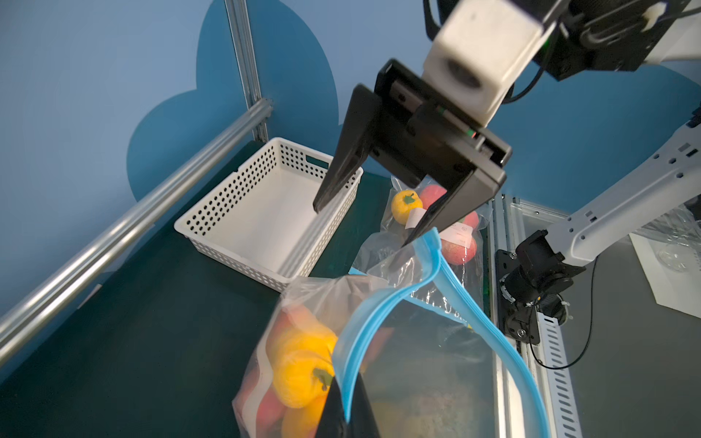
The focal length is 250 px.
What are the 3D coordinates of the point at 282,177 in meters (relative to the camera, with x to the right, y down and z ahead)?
(-0.168, -0.137, 0.640)

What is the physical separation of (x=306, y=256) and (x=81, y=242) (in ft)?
1.208

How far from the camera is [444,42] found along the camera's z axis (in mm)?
88

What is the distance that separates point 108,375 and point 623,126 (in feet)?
3.272

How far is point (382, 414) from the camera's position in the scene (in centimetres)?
37.3

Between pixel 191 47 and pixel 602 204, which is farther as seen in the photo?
pixel 191 47

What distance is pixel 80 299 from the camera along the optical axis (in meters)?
0.414

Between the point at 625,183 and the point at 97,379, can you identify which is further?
the point at 97,379

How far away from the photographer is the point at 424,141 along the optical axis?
16.1 centimetres

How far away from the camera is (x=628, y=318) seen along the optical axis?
1.642 feet

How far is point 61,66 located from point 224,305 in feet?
1.251

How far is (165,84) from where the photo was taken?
1.481ft

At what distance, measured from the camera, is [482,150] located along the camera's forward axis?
0.155 metres

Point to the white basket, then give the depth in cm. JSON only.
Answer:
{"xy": [226, 193], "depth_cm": 50.7}

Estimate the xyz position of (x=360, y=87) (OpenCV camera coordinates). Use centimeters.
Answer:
(1.0, -9.1, 16.2)

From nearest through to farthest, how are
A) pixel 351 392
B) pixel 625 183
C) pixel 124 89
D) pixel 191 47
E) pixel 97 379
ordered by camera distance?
pixel 351 392, pixel 625 183, pixel 97 379, pixel 124 89, pixel 191 47

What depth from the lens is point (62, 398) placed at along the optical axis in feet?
1.129

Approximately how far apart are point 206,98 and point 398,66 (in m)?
0.548
